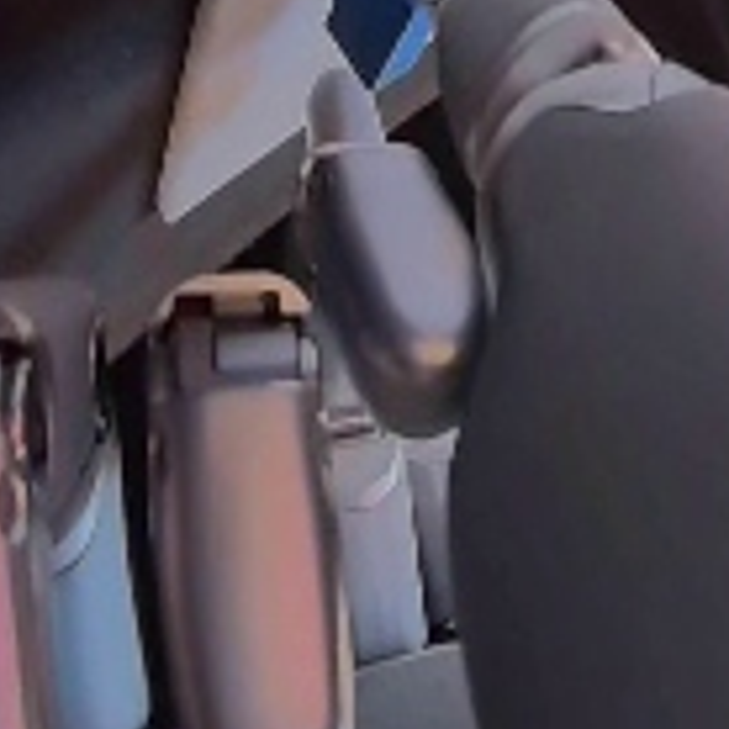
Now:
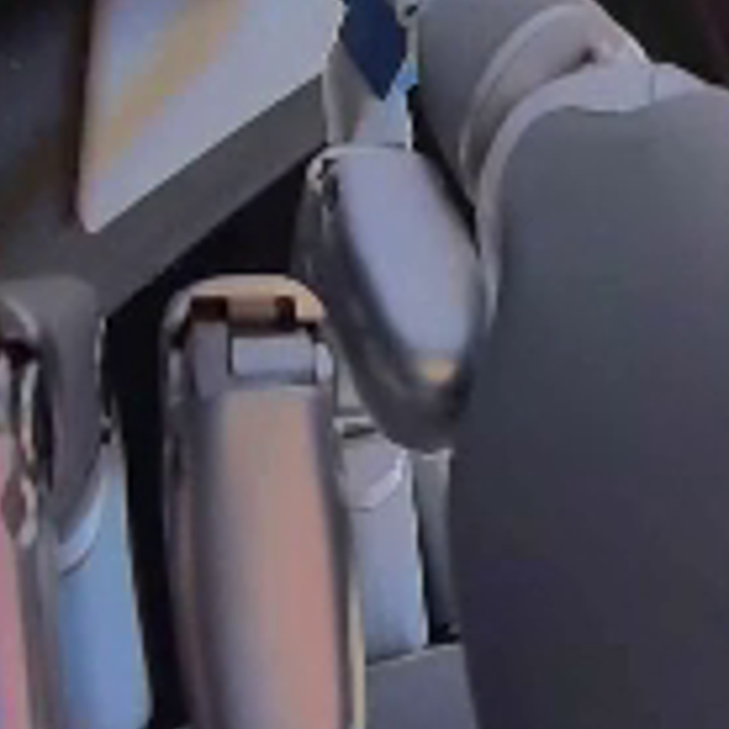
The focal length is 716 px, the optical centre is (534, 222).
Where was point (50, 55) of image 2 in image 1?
[158, 43]
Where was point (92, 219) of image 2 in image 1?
[170, 210]
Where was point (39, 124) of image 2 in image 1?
[135, 112]
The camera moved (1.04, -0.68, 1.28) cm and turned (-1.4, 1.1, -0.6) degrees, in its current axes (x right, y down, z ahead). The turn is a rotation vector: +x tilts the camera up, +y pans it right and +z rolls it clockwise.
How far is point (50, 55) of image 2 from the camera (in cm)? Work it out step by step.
Match in image 1: (158, 43)
Lens distortion: too large to triangulate
Depth by eye ≈ 10.4 cm
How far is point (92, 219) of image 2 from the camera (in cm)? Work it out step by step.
Match in image 1: (170, 210)
Lens distortion: too large to triangulate
Depth by eye ≈ 16.5 cm
